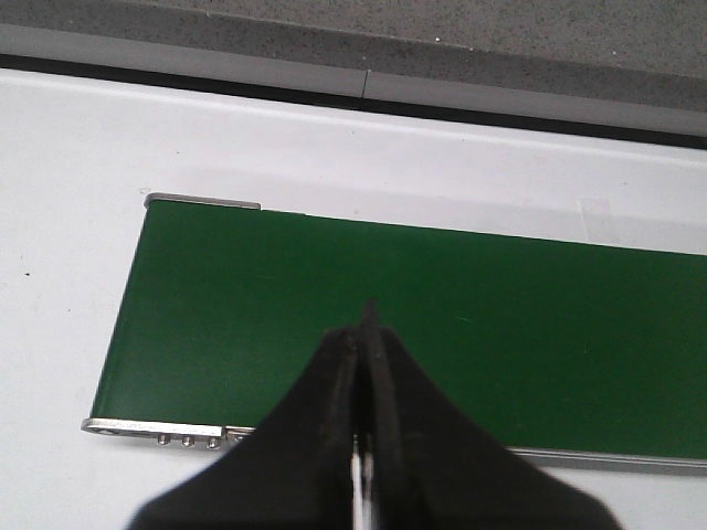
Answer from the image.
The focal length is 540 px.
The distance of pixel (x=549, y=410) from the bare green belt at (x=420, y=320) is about 9.7 cm.
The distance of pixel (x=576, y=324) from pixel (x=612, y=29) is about 28.1 cm.
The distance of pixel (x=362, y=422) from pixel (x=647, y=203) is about 50.8 cm.
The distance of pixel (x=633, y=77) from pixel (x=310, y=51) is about 28.0 cm.
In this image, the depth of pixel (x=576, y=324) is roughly 37.6 cm.
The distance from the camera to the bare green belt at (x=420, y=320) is 36.4 cm.
